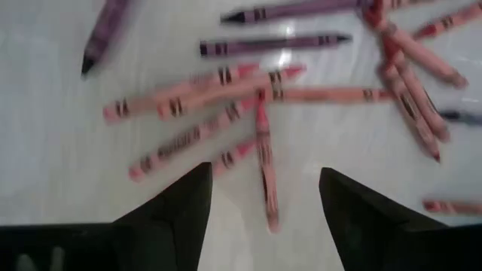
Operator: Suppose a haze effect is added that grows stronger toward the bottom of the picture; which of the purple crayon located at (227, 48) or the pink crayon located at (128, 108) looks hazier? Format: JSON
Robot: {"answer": "the pink crayon"}
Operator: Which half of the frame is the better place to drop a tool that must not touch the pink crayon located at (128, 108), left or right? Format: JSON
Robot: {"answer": "right"}
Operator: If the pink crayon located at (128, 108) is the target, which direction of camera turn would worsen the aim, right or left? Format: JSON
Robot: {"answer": "right"}
